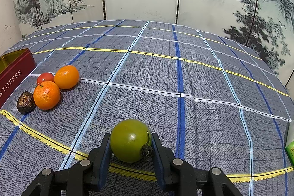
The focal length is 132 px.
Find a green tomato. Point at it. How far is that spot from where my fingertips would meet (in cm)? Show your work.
Where the fingertips would meet: pixel (131, 139), depth ≈ 12.9 cm
Green tomato: pixel (130, 140), depth ≈ 9.2 cm
Forward = object depth - fingertip depth = 9.2 - 12.9 = -3.7 cm
Right of the fingertips ≈ -0.1 cm
Down from the fingertips ≈ -1.0 cm
Straight-line distance = √(forward² + right² + down²) = √((-3.7)² + (-0.1)² + (-1.0)²) = 3.8 cm
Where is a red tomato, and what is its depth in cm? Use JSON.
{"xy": [45, 77], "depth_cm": 16.7}
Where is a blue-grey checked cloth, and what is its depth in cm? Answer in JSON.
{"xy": [174, 87], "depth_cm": 18.0}
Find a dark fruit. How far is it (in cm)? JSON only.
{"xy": [25, 102], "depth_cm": 14.4}
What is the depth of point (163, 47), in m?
0.275
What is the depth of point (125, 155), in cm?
9.3
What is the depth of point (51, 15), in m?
0.967
